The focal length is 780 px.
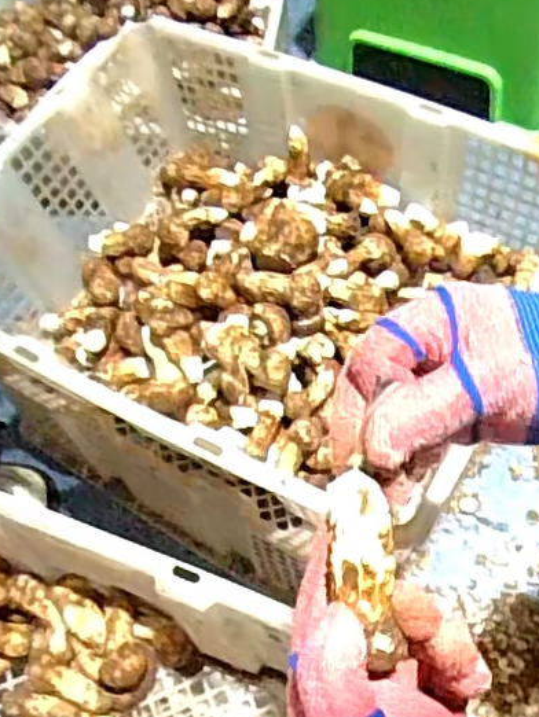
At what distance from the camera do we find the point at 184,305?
70.8cm

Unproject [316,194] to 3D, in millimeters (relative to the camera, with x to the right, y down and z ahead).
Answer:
(46, -158, 749)

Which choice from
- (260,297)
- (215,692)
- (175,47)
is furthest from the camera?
(175,47)

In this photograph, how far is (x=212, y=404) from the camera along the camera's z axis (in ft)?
2.19

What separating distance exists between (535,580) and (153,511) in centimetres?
41.4

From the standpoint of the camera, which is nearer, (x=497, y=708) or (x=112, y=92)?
(x=497, y=708)

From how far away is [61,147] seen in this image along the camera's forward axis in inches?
30.28

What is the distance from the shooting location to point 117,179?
84.2 centimetres

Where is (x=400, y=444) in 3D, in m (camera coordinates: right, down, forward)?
(0.049, 0.032, 0.290)

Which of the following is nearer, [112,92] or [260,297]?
[260,297]

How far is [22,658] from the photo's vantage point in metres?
0.61

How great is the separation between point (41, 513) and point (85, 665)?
0.14 m

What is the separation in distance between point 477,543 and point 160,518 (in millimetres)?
345

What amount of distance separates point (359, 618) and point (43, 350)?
1.287 feet

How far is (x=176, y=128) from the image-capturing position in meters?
0.88

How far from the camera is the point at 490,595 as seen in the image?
2.517 ft

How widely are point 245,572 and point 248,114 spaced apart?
0.48 m

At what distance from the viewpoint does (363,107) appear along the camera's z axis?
2.278 ft

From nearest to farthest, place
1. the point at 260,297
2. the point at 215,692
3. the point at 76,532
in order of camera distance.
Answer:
the point at 76,532, the point at 215,692, the point at 260,297

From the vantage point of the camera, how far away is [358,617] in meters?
0.27

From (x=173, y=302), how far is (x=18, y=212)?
171mm

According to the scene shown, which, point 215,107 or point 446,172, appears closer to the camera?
point 446,172

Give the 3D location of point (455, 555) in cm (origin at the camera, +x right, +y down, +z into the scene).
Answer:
(19.3, 20.4, 79.5)
